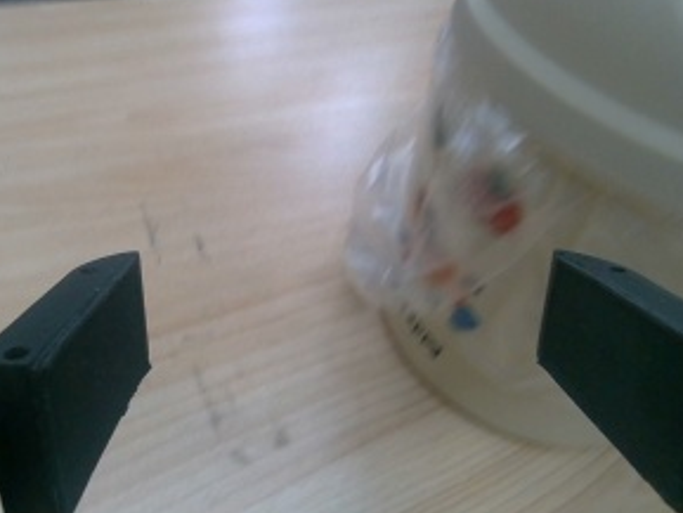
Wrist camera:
Depth estimate for the spot at x=46, y=228, please. -> 232 mm
How far away from the viewer does the blurred cup at x=464, y=261 sit? -> 162 mm
Judging by depth only, is the spot at x=639, y=102 nearer to the viewer than the spot at x=60, y=440? Yes or no? -> no
Estimate how far the blurred cup at x=464, y=261 lies from the spot at x=147, y=117 in the physical scene. -> 228 mm
The spot at x=336, y=452 closer than the spot at x=506, y=55? Yes or no? -> no
Compare the depth of the spot at x=147, y=117 and the spot at x=573, y=93; which is closer to the camera? -> the spot at x=573, y=93
